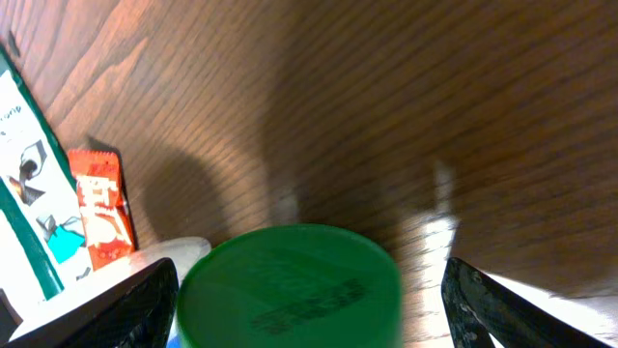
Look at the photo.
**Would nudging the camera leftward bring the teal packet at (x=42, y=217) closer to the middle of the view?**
yes

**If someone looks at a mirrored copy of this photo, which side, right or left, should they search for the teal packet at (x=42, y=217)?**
right

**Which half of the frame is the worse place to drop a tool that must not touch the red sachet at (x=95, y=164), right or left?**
left

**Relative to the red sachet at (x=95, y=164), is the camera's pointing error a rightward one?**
yes

